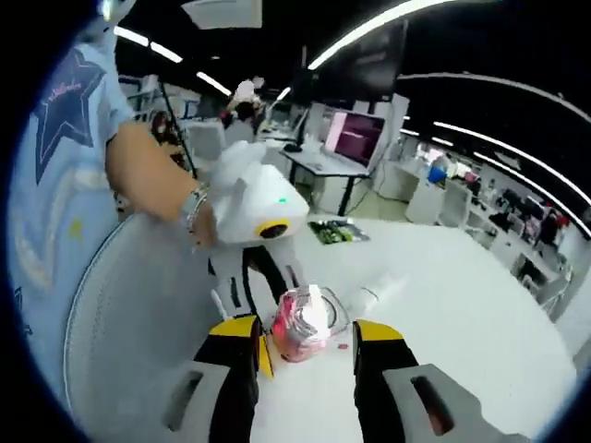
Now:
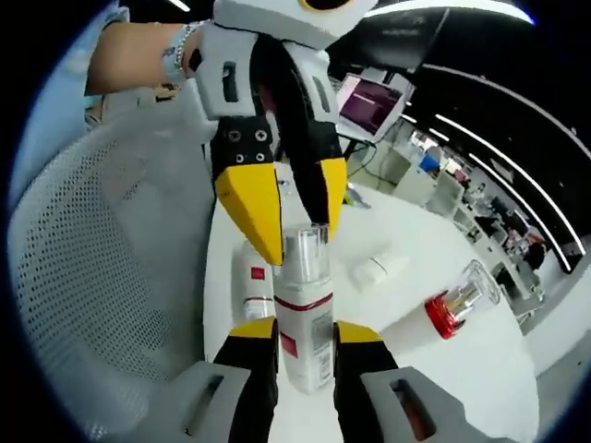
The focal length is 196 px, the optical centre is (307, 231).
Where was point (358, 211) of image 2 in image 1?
[357, 245]
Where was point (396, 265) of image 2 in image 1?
[392, 288]
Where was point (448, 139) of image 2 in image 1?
[452, 144]
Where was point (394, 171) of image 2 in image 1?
[406, 188]
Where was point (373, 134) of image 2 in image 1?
[366, 166]
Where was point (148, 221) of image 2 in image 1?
[180, 276]
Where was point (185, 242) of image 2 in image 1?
[211, 290]
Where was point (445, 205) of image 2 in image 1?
[457, 212]
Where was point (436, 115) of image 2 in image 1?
[434, 123]
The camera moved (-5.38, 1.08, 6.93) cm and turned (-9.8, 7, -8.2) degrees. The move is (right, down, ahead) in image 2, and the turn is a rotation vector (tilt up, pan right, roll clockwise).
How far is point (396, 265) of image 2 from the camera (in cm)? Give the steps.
Same point in image 1: (392, 288)
Lens distortion: too large to triangulate
Depth by eye ~ 33.1 cm
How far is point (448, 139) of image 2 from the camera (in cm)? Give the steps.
Same point in image 1: (452, 144)
Lens distortion: too large to triangulate
Depth by eye ~ 366.7 cm
